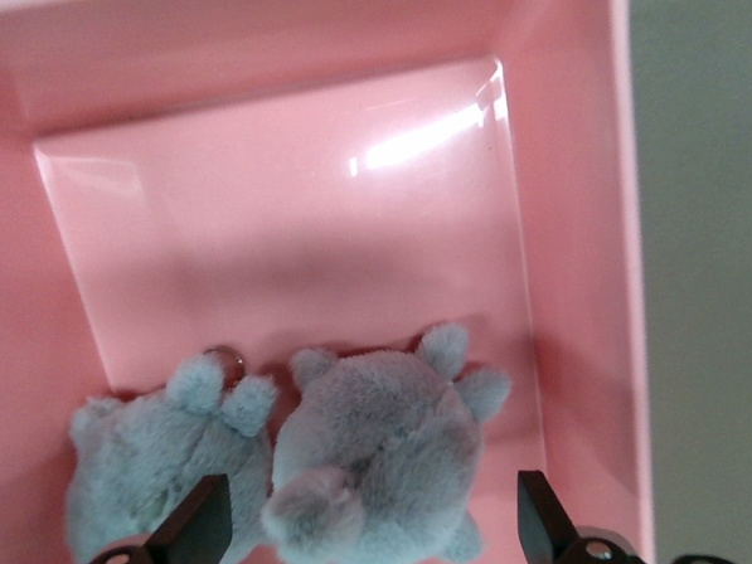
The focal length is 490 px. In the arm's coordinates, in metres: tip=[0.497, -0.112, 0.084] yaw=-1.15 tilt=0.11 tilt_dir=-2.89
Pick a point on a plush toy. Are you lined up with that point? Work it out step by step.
Plush toy: pixel (379, 446)
Where the gripper would land: (379, 436)
Error right in the image ≈ 0.001 m
Error up in the image ≈ -0.004 m
Image right, in the arm's axes = (cos(yaw), sin(yaw)) = (cos(-1.15), sin(-1.15)) = (0.408, -0.913)
Image up, in the arm's axes = (-sin(yaw), cos(yaw)) = (0.913, 0.408)
Move = error right × image right + error up × image up = 0.001 × (0.408, -0.913) + (-0.004) × (0.913, 0.408) = (-0.003, -0.003) m
New position = tip + move = (0.497, -0.112) + (-0.003, -0.003) = (0.494, -0.115) m
Length of the move = √((-0.003)² + (-0.003)²) = 0.004 m
Lined up (within 0.02 m)? 0.004 < 0.02, so yes
